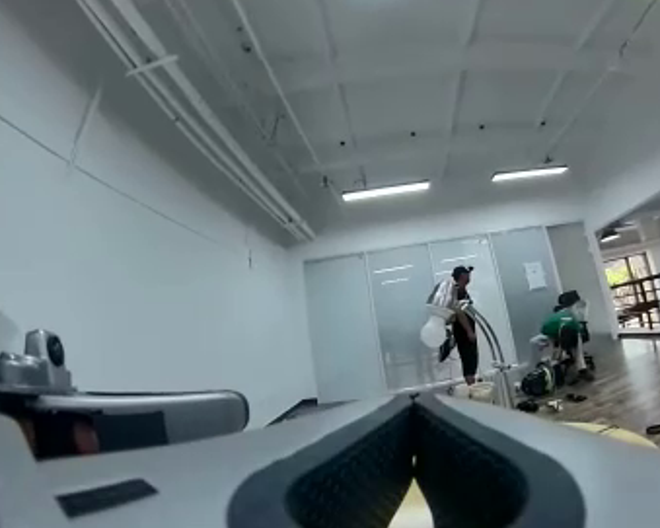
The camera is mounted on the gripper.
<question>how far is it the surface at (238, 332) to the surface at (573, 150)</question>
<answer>about 610 centimetres</answer>
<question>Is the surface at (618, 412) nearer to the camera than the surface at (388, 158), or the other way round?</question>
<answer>the surface at (618, 412)</answer>
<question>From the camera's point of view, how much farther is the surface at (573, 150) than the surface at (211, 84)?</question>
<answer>about 96 centimetres</answer>
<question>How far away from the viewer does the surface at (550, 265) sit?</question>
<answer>about 406 centimetres</answer>
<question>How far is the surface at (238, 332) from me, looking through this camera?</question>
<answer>about 337 centimetres</answer>
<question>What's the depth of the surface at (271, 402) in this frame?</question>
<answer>about 365 centimetres</answer>
